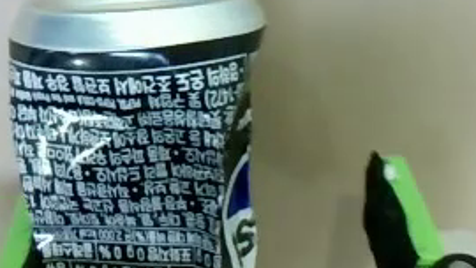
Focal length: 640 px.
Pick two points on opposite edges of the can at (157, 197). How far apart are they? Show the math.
Actual span ≈ 4.4 cm
Opposite edges: (27, 200), (249, 195)
Apparent span = √((249 − 27)² + (200 − 195)²) = 222 px
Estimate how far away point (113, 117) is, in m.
0.114
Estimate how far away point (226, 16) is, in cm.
11.4
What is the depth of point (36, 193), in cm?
12.0
